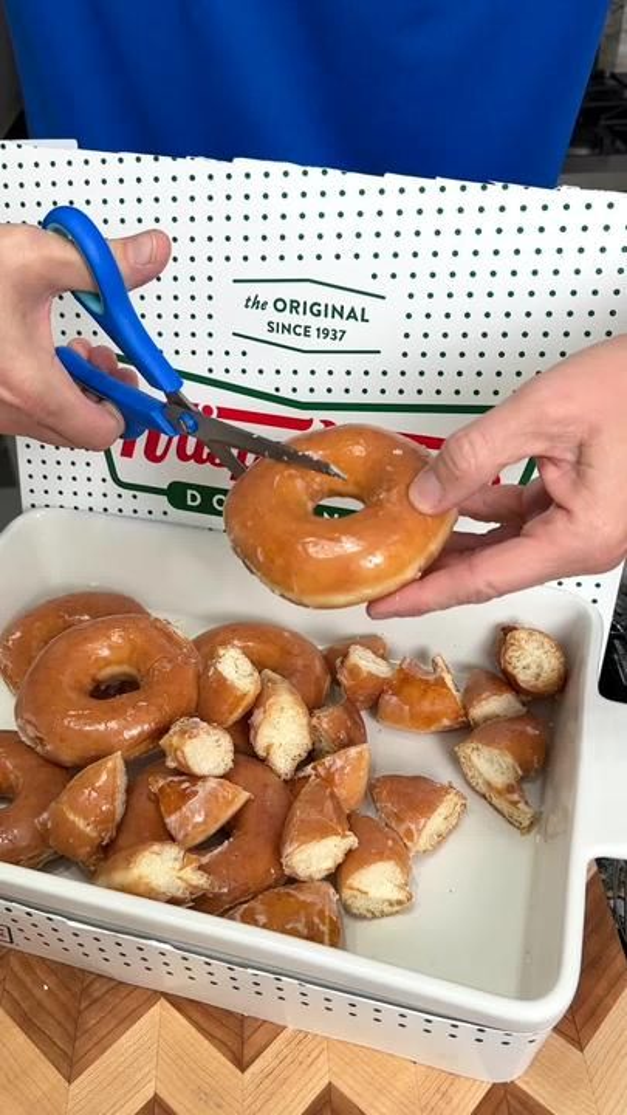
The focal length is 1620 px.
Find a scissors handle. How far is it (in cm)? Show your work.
Pixel: (112, 299)
Edge pixels: (59, 206), (166, 394)
Span in the image = √((166 − 59)² + (394 − 206)²) = 216 px
True span ≈ 8.8 cm
Distance = focal length × true span ÷ span in the image = 1620 × 8.8 ÷ 216 = 66.0 cm
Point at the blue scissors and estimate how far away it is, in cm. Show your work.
Pixel: (147, 361)
Edge pixels: (42, 222), (342, 479)
Span in the image = √((342 − 42)² + (479 − 222)²) = 395 px
True span ≈ 16.4 cm
Distance = focal length × true span ÷ span in the image = 1620 × 16.4 ÷ 395 = 67.3 cm
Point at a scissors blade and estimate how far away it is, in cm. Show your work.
Pixel: (248, 442)
Edge pixels: (166, 412), (344, 476)
Span in the image = √((344 − 166)² + (476 − 412)²) = 189 px
True span ≈ 7.9 cm
Distance = focal length × true span ÷ span in the image = 1620 × 7.9 ÷ 189 = 67.7 cm
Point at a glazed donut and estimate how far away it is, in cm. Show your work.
Pixel: (342, 541)
Edge pixels: (228, 535), (454, 513)
Span in the image = √((454 − 228)² + (535 − 513)²) = 227 px
True span ≈ 9.2 cm
Distance = focal length × true span ÷ span in the image = 1620 × 9.2 ÷ 227 = 65.7 cm
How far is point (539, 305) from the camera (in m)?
0.727
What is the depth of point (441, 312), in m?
0.739
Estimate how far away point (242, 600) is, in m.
0.830
